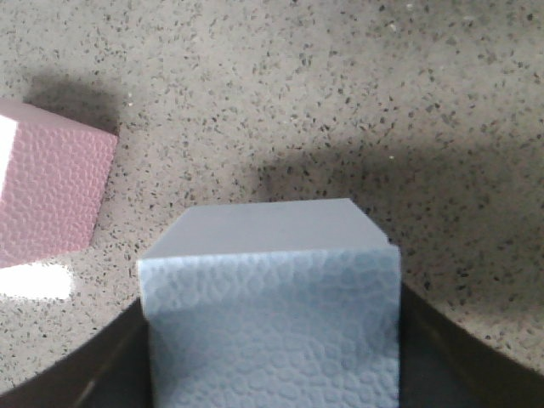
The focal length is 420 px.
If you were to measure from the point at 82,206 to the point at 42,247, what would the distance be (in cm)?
2.6

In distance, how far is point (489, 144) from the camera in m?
0.166

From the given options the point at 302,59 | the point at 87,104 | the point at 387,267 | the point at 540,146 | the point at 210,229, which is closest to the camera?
the point at 387,267

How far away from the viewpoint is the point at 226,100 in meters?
0.194

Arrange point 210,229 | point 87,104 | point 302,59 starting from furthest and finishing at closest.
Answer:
point 87,104 → point 302,59 → point 210,229

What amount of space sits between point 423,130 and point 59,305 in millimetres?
199

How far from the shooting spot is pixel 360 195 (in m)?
0.179

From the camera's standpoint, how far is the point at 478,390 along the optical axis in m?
0.064

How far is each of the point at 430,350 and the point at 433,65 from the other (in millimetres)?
127

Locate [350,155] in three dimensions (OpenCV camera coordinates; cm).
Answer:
(3.5, -1.7, 18.0)

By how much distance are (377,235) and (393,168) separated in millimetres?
78

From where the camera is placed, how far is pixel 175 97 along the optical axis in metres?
0.201

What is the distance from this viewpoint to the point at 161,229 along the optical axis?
0.673 feet

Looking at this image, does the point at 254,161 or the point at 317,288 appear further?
the point at 254,161

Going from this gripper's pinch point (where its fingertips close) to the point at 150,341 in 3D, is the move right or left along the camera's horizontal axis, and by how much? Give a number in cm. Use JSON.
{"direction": "left", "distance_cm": 3.0}

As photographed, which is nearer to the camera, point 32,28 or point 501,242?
point 501,242

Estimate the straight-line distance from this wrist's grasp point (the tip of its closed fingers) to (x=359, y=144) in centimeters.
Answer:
8.9

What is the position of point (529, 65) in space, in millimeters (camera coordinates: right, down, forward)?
(99, -49, 162)

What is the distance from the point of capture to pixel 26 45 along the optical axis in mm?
221

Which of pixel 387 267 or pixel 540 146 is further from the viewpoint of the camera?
pixel 540 146

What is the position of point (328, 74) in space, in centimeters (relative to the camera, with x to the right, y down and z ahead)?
(2.6, -5.2, 18.1)

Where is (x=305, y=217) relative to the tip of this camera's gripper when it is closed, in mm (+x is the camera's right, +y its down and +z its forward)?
(8, -25, 13)

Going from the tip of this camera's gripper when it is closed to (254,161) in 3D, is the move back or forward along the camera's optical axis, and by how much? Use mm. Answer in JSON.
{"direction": "forward", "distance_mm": 75}

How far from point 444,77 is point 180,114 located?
0.117 meters

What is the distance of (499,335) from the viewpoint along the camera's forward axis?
0.550ft

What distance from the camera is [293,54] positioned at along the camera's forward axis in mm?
185

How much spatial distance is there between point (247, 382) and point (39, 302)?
174 millimetres
